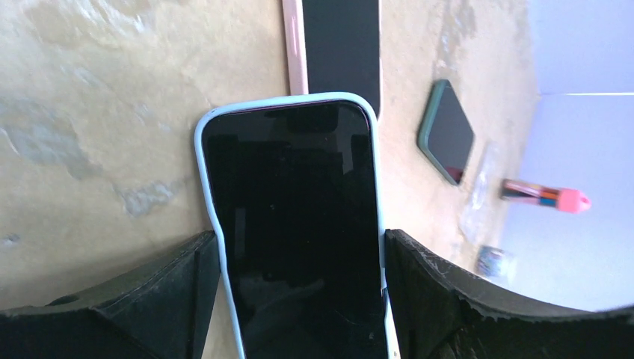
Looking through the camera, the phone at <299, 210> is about 0.140 meters away.
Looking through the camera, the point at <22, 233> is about 0.099 meters away.
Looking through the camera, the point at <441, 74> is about 0.313 meters away.
